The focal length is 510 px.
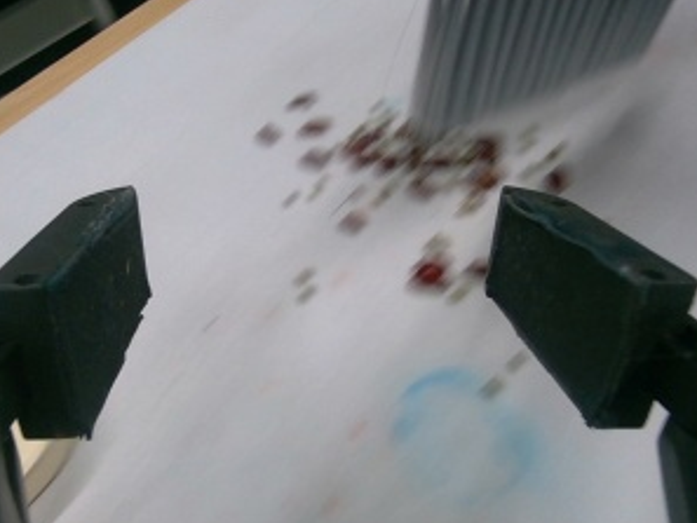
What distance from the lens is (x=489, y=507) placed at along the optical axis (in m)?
0.174

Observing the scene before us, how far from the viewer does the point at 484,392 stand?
19.9cm

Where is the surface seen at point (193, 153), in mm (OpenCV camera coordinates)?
(-99, -69, 315)

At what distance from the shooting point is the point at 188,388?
0.689 ft

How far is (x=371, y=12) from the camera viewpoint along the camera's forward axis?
1.336 feet

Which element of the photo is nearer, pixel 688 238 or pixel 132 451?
pixel 132 451

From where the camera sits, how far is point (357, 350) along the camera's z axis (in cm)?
21.5

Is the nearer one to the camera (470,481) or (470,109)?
(470,481)

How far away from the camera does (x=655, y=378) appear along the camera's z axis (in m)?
0.080

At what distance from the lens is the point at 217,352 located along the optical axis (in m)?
0.219

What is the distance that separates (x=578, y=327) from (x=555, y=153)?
21.3 centimetres

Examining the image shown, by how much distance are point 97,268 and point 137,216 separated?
0.070 ft

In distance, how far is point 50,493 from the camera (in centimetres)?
18.6

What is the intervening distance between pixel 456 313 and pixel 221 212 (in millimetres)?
137

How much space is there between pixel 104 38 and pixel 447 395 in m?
0.485

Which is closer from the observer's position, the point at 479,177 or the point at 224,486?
the point at 224,486

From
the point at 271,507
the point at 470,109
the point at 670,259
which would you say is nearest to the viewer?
the point at 271,507

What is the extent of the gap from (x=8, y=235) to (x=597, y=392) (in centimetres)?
31.9

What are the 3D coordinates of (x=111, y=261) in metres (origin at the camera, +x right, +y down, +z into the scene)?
(-0.043, 0.000, 0.088)

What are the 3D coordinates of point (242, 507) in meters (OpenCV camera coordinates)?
(-0.038, 0.088, 0.178)

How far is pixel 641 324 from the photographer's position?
7.6 cm

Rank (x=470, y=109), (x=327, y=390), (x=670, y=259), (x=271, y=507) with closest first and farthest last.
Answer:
1. (x=271, y=507)
2. (x=327, y=390)
3. (x=670, y=259)
4. (x=470, y=109)

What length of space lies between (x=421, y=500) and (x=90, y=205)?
0.144m
